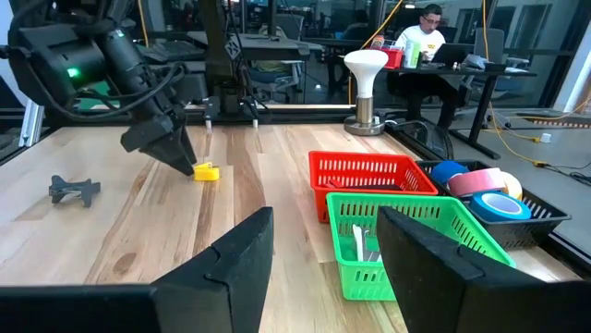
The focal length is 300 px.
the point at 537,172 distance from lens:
2.679 metres
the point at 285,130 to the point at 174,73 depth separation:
0.301 metres
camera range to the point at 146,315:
0.037 metres
